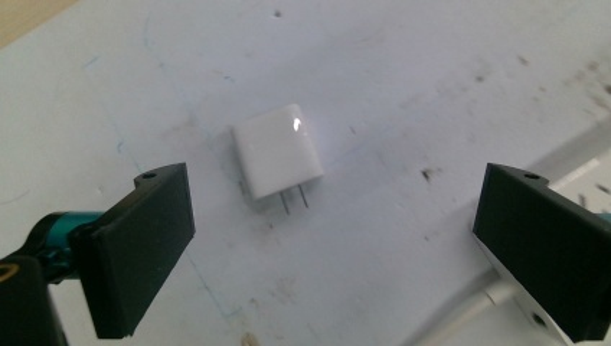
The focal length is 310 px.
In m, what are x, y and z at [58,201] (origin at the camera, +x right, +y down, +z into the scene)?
(-0.178, 0.021, 0.224)

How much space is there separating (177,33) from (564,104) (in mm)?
282

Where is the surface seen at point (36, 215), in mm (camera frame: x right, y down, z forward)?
(-193, 31, 223)

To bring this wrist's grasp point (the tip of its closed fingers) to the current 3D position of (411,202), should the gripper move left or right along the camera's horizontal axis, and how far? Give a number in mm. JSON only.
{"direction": "right", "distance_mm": 61}

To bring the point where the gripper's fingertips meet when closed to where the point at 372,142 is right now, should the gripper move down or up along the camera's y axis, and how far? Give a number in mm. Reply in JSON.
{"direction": "up", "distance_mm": 28}

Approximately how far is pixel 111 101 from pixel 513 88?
0.290m

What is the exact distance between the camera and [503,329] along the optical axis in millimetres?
199

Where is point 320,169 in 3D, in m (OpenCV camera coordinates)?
(0.011, -0.002, 0.201)

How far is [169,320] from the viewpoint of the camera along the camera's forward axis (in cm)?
21.0

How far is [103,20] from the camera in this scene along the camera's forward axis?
237 mm

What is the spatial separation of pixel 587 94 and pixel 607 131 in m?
0.029

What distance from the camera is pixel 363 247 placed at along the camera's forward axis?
0.682ft

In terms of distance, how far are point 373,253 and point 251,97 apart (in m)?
0.137

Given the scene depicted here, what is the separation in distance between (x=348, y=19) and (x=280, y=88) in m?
0.072

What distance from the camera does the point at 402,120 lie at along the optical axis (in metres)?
0.216

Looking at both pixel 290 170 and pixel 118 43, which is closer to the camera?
pixel 290 170

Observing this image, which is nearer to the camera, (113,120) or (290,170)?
(290,170)

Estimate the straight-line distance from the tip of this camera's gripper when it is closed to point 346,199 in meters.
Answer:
0.102

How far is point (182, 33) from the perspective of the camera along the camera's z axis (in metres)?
0.231

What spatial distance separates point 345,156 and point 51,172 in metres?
0.214

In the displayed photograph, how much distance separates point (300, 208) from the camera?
0.213m

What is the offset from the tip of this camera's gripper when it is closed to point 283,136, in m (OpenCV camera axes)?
(-0.024, -0.030, 0.092)

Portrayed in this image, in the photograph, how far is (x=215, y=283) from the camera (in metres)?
0.211

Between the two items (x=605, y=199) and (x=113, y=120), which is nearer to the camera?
(x=605, y=199)

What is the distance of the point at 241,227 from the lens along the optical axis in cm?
21.4
